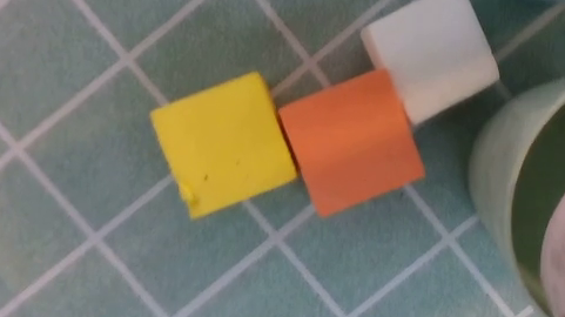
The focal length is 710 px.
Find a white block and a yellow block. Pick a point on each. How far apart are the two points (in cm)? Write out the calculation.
White block: at (432, 46), depth ~ 22.9 cm
Yellow block: at (221, 139), depth ~ 21.9 cm
Offset across the image ~ 7.3 cm
Depth offset = 22.9 - 21.9 = 1.0 cm
Straight-line distance = sqrt(offset across the image**2 + depth offset**2) = sqrt(7.3**2 + 1.0**2) = 7.4 cm
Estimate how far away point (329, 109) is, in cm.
22.0
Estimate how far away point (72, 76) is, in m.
0.251
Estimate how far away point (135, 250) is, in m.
0.256
